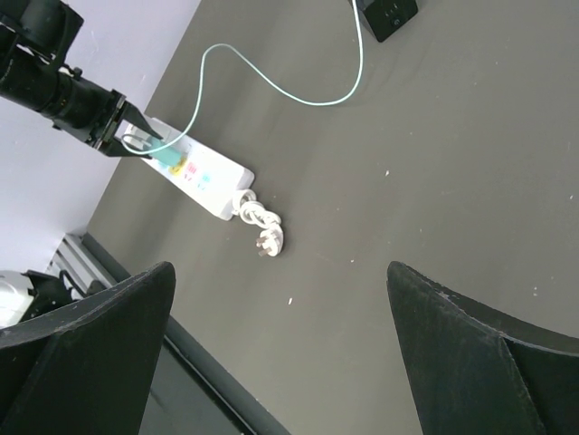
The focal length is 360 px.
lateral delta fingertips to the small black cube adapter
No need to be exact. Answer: Maybe 5 inches right.
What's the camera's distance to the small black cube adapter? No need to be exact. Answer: Depth: 17 inches.
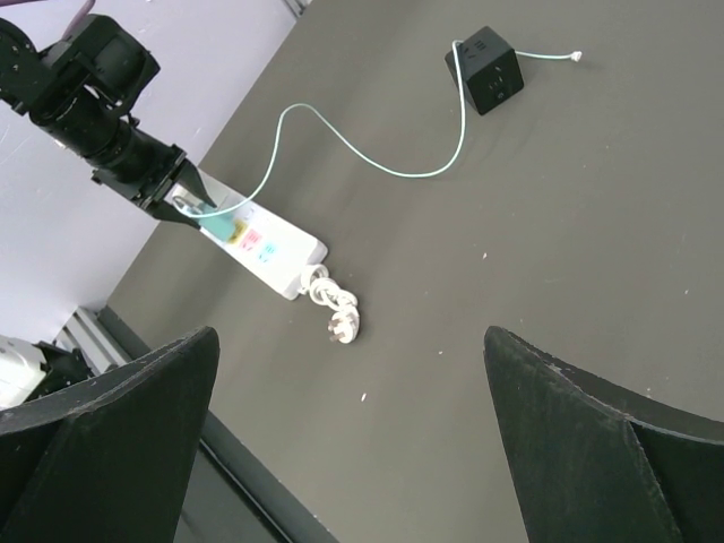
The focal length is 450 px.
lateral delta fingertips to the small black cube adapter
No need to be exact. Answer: Maybe 6 inches right.
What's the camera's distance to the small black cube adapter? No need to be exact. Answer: Depth: 19 inches.
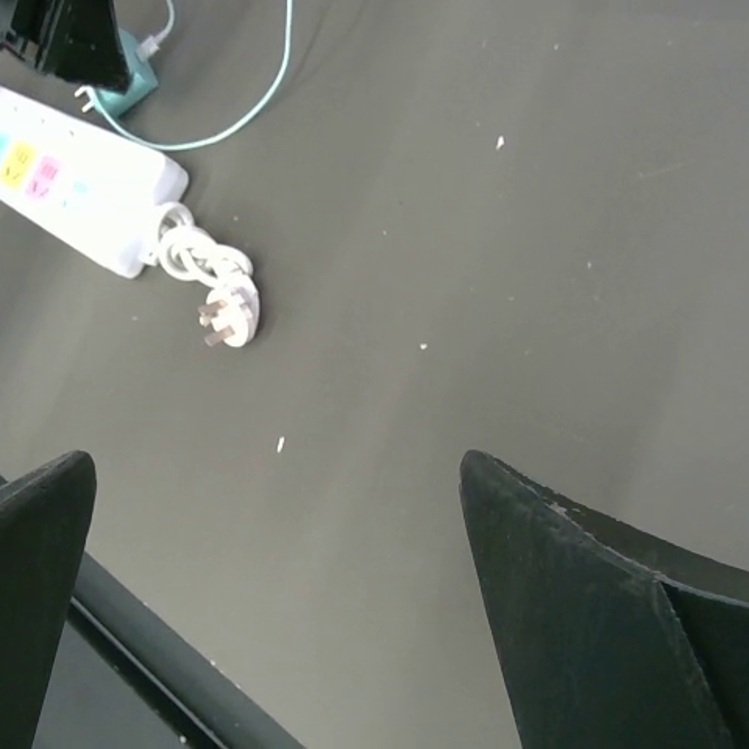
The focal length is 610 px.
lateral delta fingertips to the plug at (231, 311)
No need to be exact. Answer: Maybe 1 inch left.
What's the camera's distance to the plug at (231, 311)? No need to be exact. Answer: Depth: 13 inches.
